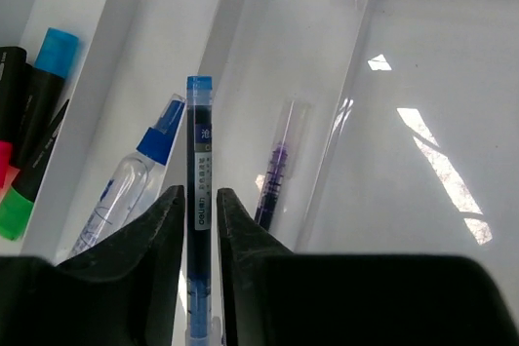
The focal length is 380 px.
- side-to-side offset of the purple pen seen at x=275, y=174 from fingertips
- right 4.0 cm
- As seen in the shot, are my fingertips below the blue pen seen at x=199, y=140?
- yes
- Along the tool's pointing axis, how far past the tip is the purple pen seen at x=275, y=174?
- 4.6 cm
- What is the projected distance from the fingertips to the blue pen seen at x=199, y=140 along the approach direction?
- 1.2 cm
